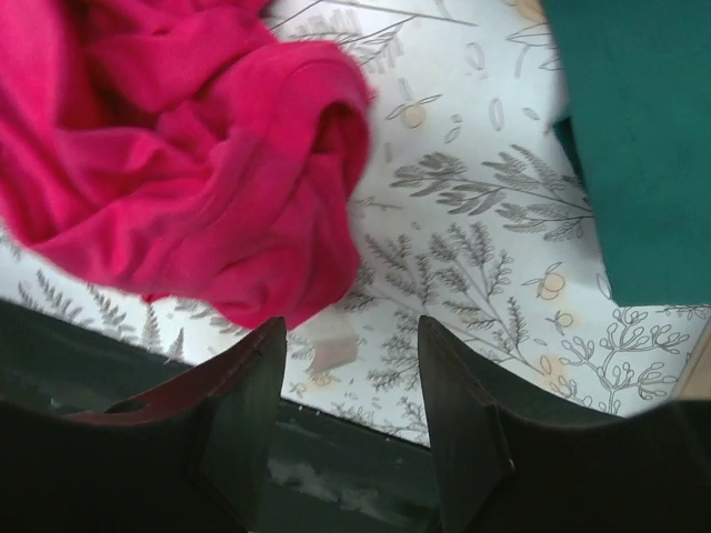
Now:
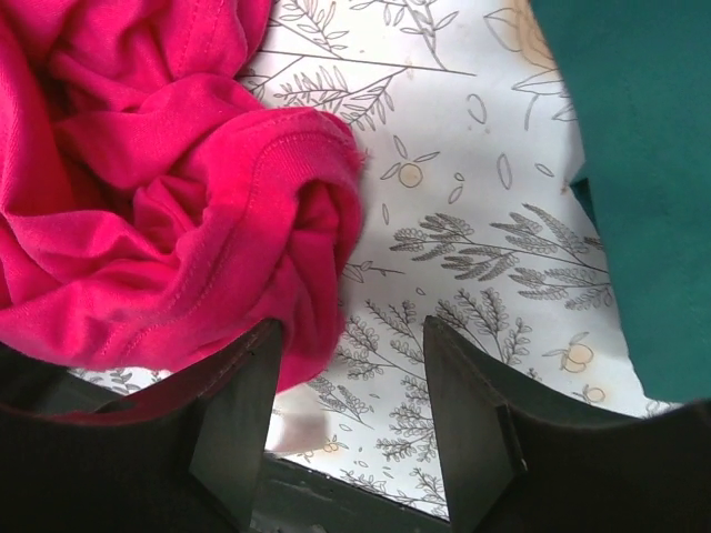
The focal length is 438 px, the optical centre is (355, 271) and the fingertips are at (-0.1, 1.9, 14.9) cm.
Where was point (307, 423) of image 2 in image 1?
[303, 355]
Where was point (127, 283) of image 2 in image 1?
[162, 196]
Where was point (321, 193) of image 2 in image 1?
[334, 125]
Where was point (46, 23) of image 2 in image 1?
out of view
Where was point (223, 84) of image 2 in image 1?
[247, 18]
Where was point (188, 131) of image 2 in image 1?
[214, 58]
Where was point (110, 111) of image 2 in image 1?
[139, 34]
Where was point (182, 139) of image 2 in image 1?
[208, 65]
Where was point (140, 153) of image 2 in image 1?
[169, 77]
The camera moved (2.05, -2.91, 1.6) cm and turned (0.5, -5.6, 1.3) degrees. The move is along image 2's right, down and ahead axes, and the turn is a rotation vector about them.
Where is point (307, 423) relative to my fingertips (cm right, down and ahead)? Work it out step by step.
Same point in image 1: (303, 355)
Lens distortion: small
With the camera's turn undone = (303, 355) rotated by (-0.5, 5.6, -1.3) degrees = (348, 359)
Parallax in y = 359 - 423 = -64 px
Pixels from centre = 359 - 271 = 88 px
Depth = (focal length × move down - pixels from centre × move ahead) / parallax = (438 × (-2.91) - 88 × 1.6) / (-64) = (-1274.58 - 140.8) / (-64) = -1415.38 / (-64) = 22.1 cm
Right of the camera = (x - centre x) × depth / focal length = (307 - 355) × 22.1 / 438 = -2.4 cm
Down from the camera = (y - centre y) × depth / focal length = (423 - 271) × 22.1 / 438 = 7.7 cm
From the fingertips = (right, down, depth) - fingertips = (-2.4, 7.7, 22.1) - (-0.1, 1.9, 14.9) = (-2.3, 5.8, 7.2) cm
Between the fingers? no
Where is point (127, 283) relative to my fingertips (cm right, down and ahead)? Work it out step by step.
Same point in image 1: (162, 196)
Lens distortion: small
With the camera's turn undone = (162, 196) rotated by (-0.5, 5.6, -1.3) degrees = (210, 206)
Parallax in x = 210 - 127 = 83 px
Pixels from centre = 210 - 355 = -145 px
Depth = (focal length × move right - pixels from centre × move ahead) / parallax = (438 × 2.05 - (-145) × 1.6) / 83 = (897.9 - (-232)) / 83 = 1129.9 / 83 = 13.6 cm
Right of the camera = (x - centre x) × depth / focal length = (127 - 355) × 13.6 / 438 = -7.1 cm
Down from the camera = (y - centre y) × depth / focal length = (283 - 271) × 13.6 / 438 = 0.4 cm
From the fingertips = (right, down, depth) - fingertips = (-7.1, 0.4, 13.6) - (-0.1, 1.9, 14.9) = (-7.0, -1.5, -1.3) cm
Between the fingers? no
